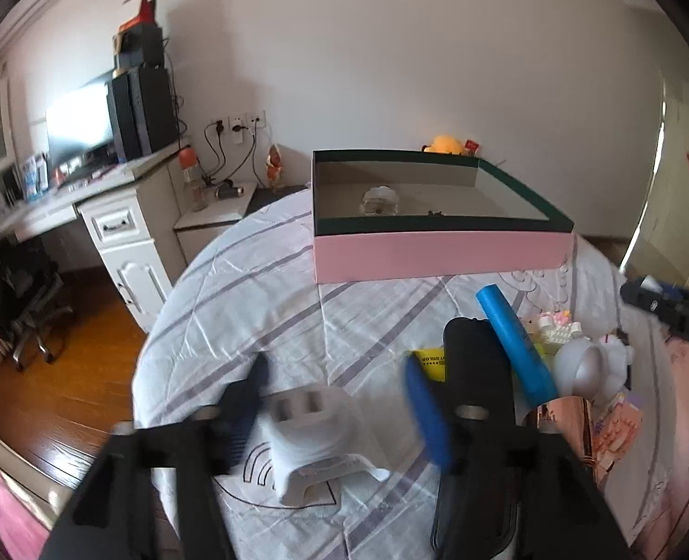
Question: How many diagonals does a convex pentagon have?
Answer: A convex pentagon has five diagonals.

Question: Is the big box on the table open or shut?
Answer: The big box is open at the top.

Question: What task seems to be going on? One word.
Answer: Tidying

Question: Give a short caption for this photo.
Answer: Gripper over a cluttered, cloth-covered table

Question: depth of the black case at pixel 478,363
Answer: 148 millimeters

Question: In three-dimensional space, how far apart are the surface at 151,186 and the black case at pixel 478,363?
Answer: 1032 millimeters

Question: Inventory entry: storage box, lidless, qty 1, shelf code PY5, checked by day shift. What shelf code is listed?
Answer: Shelf code PY5

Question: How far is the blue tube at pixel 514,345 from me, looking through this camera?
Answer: 146 millimeters

